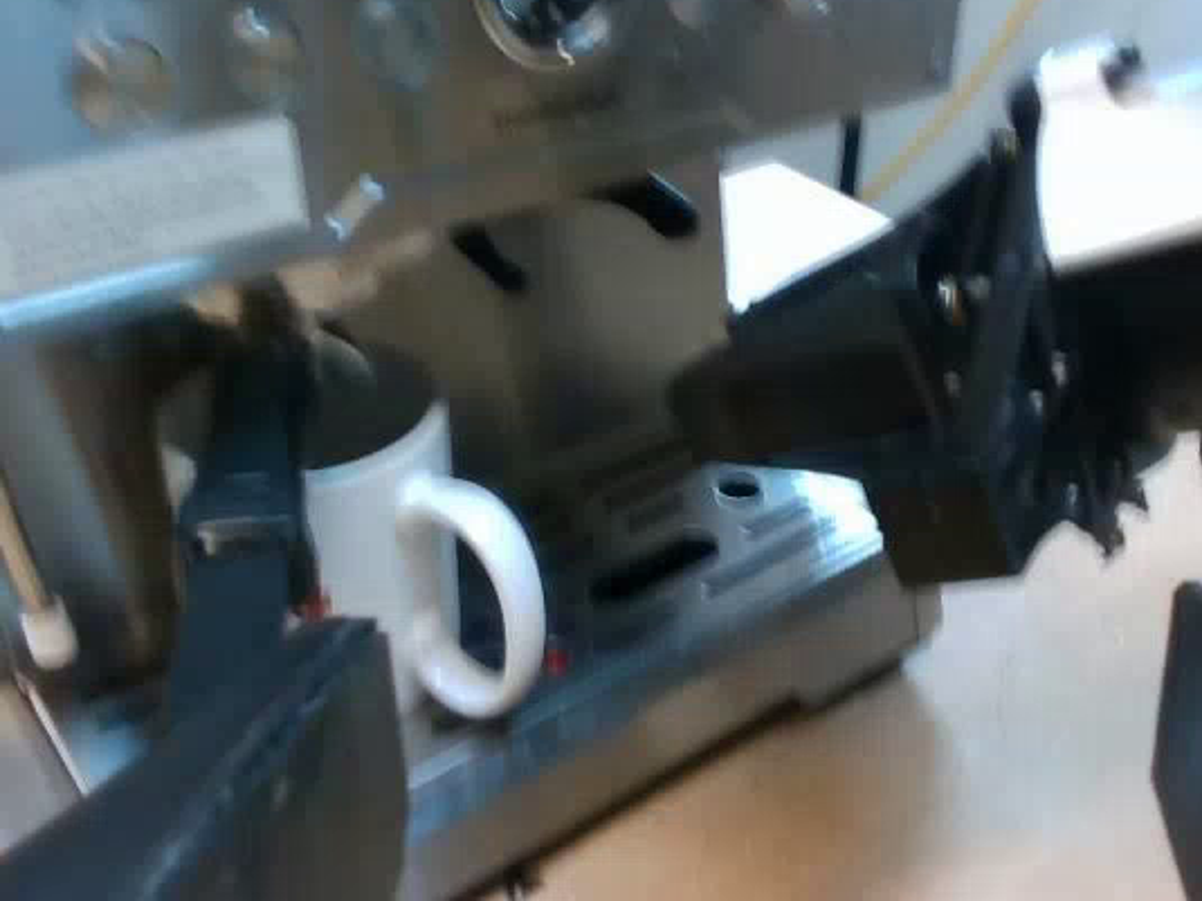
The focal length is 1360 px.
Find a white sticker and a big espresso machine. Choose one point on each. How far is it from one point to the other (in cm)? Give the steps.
White sticker: at (187, 194), depth ≈ 28.8 cm
Big espresso machine: at (396, 93), depth ≈ 31.0 cm
Offset in the image plane ≈ 4.6 cm
Depth offset = 31.0 - 28.8 = 2.2 cm
Distance = √(offset in the image plane² + depth offset²) = √(4.6² + 2.2²) = 5.1 cm
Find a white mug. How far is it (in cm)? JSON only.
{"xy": [387, 508], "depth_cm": 38.9}
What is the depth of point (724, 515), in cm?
52.5
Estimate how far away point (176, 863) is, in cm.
7.8
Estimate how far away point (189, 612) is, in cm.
26.2
